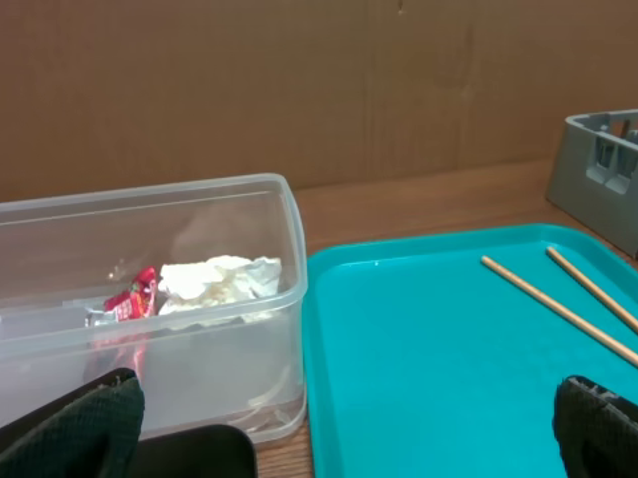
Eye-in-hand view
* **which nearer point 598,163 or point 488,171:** point 598,163
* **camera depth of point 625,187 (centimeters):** 42.6
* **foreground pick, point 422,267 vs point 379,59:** point 422,267
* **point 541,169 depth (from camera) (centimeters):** 63.3
